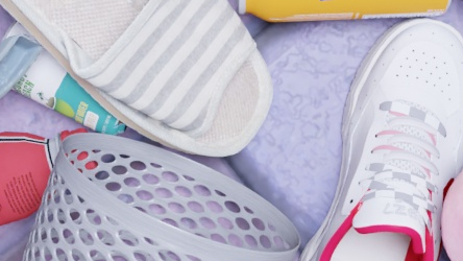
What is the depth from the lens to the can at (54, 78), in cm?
67.2
